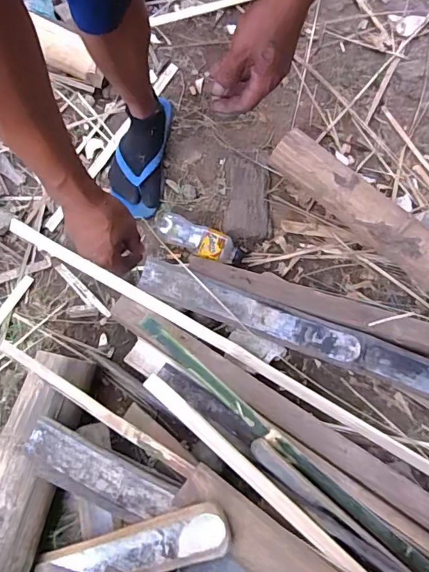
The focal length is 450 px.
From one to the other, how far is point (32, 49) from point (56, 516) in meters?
0.751

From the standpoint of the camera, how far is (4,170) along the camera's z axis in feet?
2.886

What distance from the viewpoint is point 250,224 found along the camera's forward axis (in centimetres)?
89.9

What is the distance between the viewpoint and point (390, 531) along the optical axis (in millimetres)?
710

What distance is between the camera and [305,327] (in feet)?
2.723

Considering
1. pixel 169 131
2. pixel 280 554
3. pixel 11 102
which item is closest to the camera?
pixel 11 102

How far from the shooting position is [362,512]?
70.9 cm

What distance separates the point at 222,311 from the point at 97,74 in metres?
0.562

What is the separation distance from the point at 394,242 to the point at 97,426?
2.036ft

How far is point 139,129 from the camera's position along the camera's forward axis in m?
0.863

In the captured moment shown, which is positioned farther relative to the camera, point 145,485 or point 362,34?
point 362,34

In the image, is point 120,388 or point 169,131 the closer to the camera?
point 120,388

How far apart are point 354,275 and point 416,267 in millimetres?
114

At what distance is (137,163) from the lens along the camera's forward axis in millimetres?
860

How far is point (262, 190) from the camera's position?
2.997 feet

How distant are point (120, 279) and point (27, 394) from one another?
0.239 metres

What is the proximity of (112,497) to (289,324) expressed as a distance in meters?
0.396

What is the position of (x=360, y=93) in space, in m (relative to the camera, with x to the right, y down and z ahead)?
(0.331, -0.439, 0.991)

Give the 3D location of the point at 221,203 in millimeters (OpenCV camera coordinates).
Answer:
(15, -172, 911)

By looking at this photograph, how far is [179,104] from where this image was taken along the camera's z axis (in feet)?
3.123

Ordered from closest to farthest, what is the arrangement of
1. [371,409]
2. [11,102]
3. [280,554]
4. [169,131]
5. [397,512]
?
[11,102] → [280,554] → [397,512] → [371,409] → [169,131]

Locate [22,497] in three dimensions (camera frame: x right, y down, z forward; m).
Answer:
(-0.290, 0.312, 0.704)
